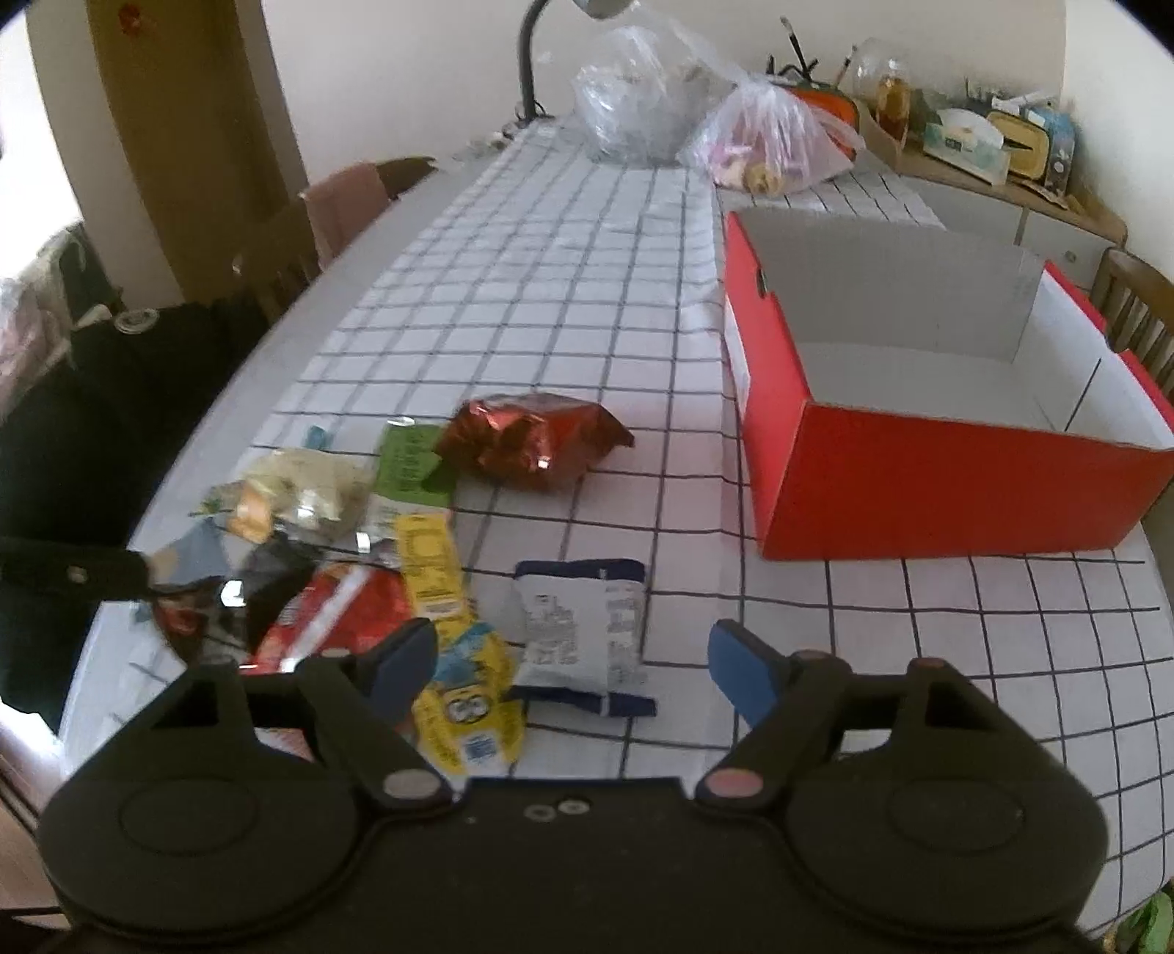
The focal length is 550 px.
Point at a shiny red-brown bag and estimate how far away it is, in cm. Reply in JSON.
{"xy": [531, 439], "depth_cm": 27.5}
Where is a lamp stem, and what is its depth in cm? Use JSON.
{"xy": [527, 59], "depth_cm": 74.6}
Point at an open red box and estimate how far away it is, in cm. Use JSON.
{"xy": [946, 483], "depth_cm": 20.4}
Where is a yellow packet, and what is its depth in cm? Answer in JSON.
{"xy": [461, 690], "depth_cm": 21.5}
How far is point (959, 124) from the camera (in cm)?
63.3
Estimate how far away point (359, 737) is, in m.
0.064
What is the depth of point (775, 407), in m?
0.234
